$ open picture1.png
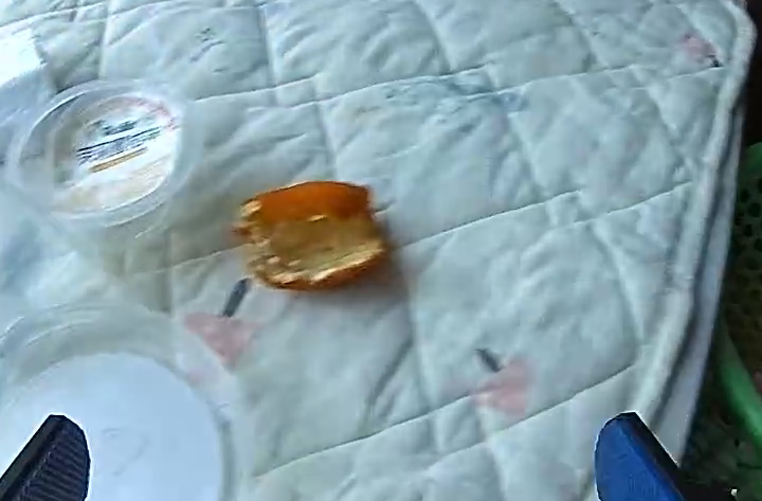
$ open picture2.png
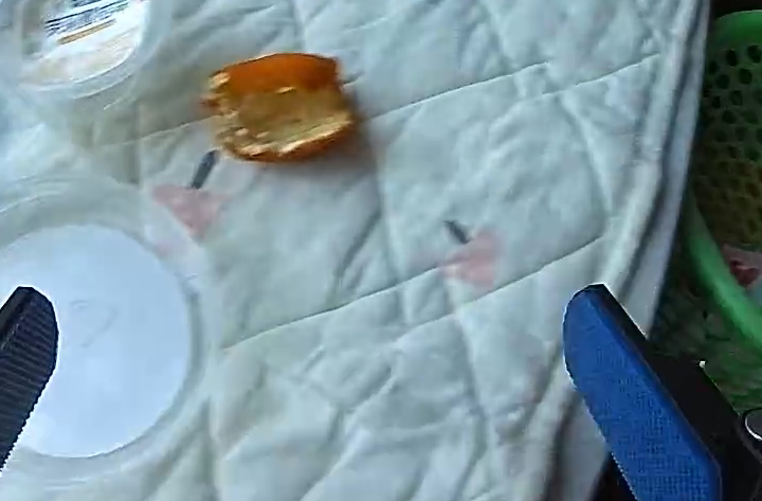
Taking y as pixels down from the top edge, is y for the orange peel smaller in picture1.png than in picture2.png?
no
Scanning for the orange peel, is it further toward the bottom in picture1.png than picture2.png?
yes
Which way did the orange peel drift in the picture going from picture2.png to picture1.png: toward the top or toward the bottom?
toward the bottom
